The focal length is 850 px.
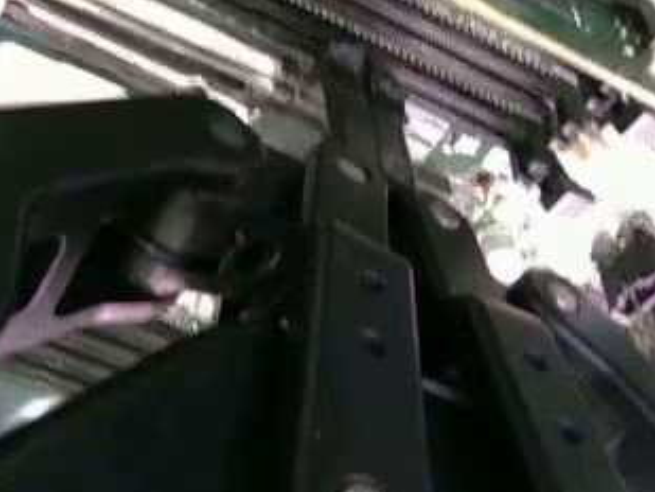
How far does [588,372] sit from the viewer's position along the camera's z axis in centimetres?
11.1

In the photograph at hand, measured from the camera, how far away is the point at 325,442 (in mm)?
69

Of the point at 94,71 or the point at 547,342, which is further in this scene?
the point at 94,71

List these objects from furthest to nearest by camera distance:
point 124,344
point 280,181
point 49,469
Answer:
point 124,344
point 280,181
point 49,469

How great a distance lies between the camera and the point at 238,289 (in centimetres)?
10.6

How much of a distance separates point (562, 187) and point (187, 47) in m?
0.073

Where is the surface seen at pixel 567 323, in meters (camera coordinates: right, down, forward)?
(0.032, 0.010, 0.116)

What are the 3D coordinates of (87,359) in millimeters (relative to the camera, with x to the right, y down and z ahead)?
(-58, 27, 204)

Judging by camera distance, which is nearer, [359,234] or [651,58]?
[359,234]

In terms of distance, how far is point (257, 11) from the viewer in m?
0.147

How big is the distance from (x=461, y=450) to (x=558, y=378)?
1.4cm

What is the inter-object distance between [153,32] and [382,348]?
3.56 inches

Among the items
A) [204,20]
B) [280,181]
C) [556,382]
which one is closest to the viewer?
[556,382]

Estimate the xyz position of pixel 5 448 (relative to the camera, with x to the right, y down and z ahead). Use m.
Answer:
(-0.024, 0.015, 0.063)

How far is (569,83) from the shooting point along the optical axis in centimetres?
15.4

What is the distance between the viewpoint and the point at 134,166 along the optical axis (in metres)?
0.096

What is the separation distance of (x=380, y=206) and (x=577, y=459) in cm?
4.6

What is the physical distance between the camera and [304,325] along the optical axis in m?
0.083

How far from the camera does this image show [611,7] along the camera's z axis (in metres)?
0.137

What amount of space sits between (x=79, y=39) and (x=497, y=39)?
76 mm

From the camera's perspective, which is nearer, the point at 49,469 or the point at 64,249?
the point at 49,469

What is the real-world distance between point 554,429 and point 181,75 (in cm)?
10.1

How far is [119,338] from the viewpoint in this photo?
0.207 m
